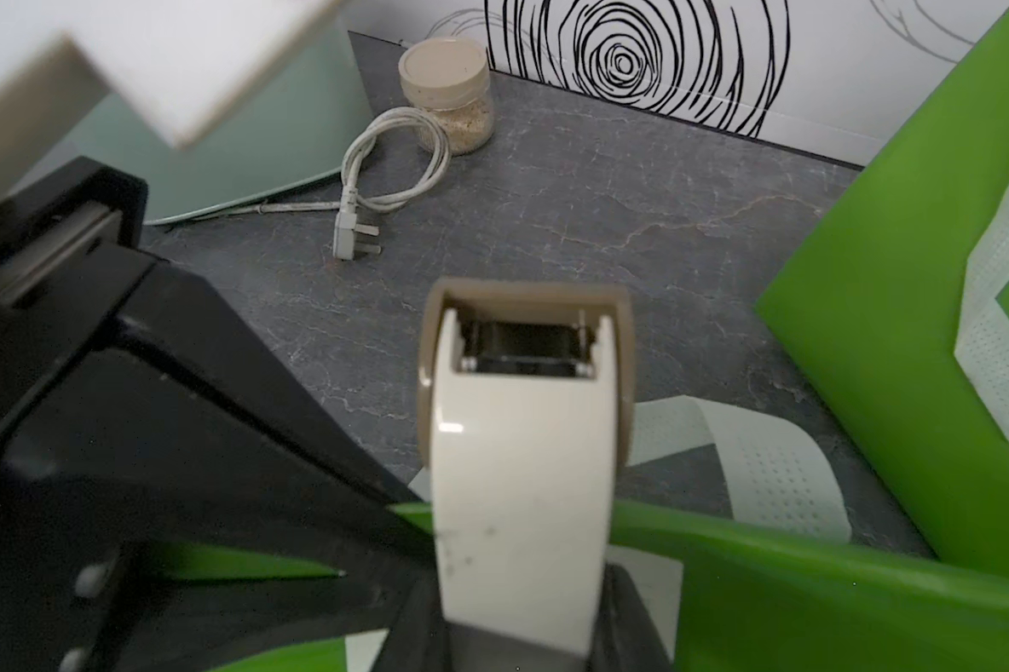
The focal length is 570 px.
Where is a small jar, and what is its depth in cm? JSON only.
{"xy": [444, 71], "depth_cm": 49.3}
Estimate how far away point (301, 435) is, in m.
0.104
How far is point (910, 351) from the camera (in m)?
0.279
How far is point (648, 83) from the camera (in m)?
0.581
